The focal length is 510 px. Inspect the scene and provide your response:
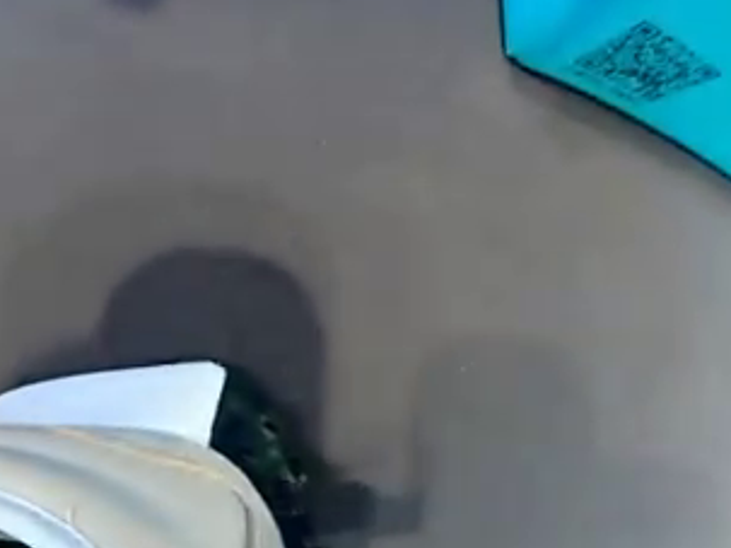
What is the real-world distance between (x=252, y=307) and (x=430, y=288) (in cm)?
5.8

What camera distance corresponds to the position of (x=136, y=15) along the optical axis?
0.487ft

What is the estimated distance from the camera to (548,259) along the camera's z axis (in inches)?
7.17

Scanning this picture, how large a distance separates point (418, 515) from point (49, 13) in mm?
223

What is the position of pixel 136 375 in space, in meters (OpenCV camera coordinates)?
(-0.059, 0.025, 0.119)

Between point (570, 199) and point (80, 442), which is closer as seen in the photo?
point (80, 442)

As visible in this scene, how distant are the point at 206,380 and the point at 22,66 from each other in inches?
5.02

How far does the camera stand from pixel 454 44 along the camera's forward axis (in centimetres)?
17.9

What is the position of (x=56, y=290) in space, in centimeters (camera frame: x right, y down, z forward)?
(-9.3, 0.2, 13.5)

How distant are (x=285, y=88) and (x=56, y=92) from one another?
0.249ft

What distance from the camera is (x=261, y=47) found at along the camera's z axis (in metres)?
0.159

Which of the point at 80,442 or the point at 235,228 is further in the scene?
the point at 235,228

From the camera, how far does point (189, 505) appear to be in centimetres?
7.6

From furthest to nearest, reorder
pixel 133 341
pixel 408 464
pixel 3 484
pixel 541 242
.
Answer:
1. pixel 541 242
2. pixel 408 464
3. pixel 133 341
4. pixel 3 484

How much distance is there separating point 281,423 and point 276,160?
0.083 metres

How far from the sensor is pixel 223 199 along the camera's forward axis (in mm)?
151

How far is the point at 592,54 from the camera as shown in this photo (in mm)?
161

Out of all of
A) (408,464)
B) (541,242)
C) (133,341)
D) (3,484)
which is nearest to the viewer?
(3,484)

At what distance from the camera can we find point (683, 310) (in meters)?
0.204

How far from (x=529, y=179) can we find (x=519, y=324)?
0.054m

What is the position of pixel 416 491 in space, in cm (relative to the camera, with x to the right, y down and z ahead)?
(1.9, 7.3, 16.2)

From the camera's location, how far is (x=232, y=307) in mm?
150

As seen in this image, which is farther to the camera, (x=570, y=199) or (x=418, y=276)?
(x=570, y=199)
